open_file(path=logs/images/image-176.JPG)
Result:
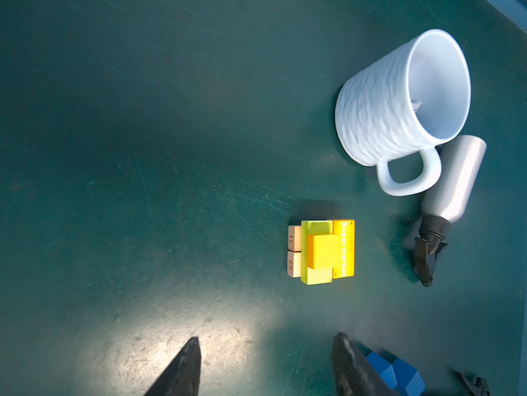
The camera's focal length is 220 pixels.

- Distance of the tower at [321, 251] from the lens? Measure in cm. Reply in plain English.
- Measured from the camera, the tower at [321, 251] is 20.5 cm away.
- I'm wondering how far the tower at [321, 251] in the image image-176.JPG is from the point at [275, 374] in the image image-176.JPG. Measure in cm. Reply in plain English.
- distance from the point at [275, 374] in the image image-176.JPG to the tower at [321, 251] in the image image-176.JPG is roughly 13.9 cm
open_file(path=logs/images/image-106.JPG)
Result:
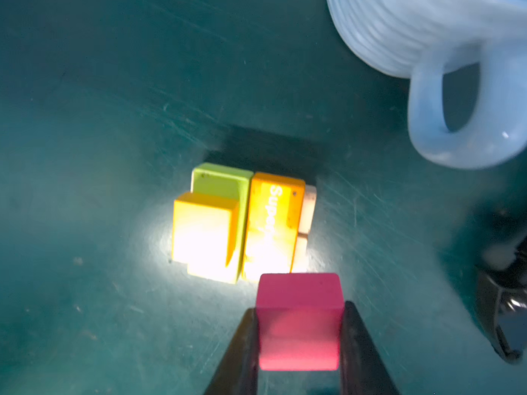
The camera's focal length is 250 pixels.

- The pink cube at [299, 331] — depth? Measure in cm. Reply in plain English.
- From where the picture was taken, the pink cube at [299, 331] is about 9.0 cm away.
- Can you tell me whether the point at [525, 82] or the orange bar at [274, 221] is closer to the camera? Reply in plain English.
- Between the point at [525, 82] and the orange bar at [274, 221], the one closer to the camera is the point at [525, 82].
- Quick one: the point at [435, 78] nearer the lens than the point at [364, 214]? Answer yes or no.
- Yes.
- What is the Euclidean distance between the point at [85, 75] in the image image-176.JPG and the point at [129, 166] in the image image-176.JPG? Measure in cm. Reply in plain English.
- The Euclidean distance from the point at [85, 75] in the image image-176.JPG to the point at [129, 166] in the image image-176.JPG measures 6.9 cm.
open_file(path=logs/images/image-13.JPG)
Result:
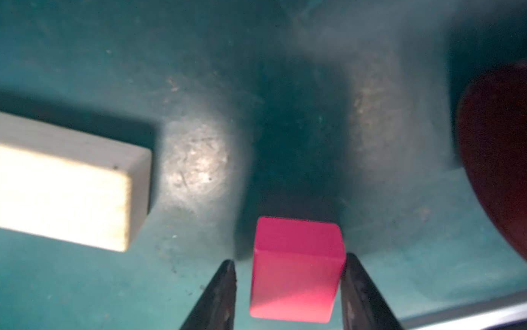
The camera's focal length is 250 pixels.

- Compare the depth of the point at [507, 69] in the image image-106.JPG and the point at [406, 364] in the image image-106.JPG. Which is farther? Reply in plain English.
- Between the point at [507, 69] in the image image-106.JPG and the point at [406, 364] in the image image-106.JPG, the object deeper in the scene is the point at [406, 364] in the image image-106.JPG.
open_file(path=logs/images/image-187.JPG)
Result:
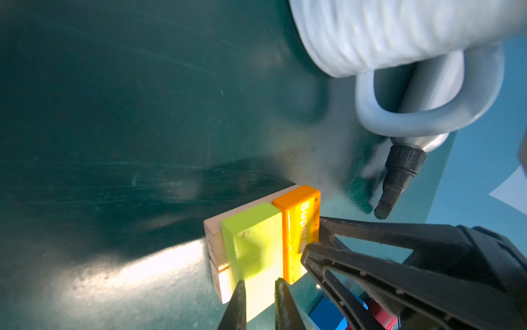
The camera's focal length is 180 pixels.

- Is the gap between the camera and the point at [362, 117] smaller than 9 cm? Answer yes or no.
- No.
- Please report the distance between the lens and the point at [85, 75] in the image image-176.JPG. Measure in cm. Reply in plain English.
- The camera sees the point at [85, 75] in the image image-176.JPG at a depth of 18.2 cm.
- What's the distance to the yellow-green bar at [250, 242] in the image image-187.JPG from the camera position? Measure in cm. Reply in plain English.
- From the lens, the yellow-green bar at [250, 242] in the image image-187.JPG is about 9.5 cm away.
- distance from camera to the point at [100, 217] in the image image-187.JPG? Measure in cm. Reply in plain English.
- The distance between the lens and the point at [100, 217] in the image image-187.JPG is 7.7 cm.
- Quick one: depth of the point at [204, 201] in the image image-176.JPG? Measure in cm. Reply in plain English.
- The range from the camera to the point at [204, 201] in the image image-176.JPG is 20.9 cm.
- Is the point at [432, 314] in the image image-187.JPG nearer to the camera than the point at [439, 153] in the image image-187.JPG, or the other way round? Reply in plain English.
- Between the point at [439, 153] in the image image-187.JPG and the point at [432, 314] in the image image-187.JPG, the one more in the foreground is the point at [432, 314] in the image image-187.JPG.
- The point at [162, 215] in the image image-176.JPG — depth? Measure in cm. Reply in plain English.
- The image puts the point at [162, 215] in the image image-176.JPG at a depth of 19.6 cm.
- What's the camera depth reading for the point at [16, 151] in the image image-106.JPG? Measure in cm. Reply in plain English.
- Relative to the camera, the point at [16, 151] in the image image-106.JPG sits at a depth of 18.6 cm.
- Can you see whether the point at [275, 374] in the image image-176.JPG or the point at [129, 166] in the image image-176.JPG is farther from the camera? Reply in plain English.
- Between the point at [275, 374] in the image image-176.JPG and the point at [129, 166] in the image image-176.JPG, the one lying at greater depth is the point at [275, 374] in the image image-176.JPG.
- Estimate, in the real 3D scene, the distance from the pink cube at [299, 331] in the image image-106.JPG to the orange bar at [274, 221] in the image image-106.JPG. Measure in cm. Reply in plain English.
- Straight-line distance, the pink cube at [299, 331] in the image image-106.JPG to the orange bar at [274, 221] in the image image-106.JPG: 5.8 cm.
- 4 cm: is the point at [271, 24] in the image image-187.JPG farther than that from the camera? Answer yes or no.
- Yes.
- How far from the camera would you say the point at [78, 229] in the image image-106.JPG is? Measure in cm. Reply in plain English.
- The estimated depth of the point at [78, 229] in the image image-106.JPG from the camera is 19.7 cm.
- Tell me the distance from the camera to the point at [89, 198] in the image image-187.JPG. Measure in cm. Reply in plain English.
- The range from the camera to the point at [89, 198] in the image image-187.JPG is 7.3 cm.
